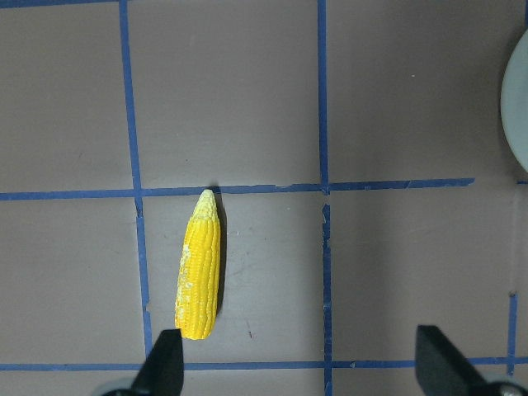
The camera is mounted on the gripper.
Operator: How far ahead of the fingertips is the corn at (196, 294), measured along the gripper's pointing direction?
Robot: 28.7 centimetres.
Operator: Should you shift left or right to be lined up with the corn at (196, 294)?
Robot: Left.
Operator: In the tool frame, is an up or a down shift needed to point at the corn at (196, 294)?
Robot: Down.
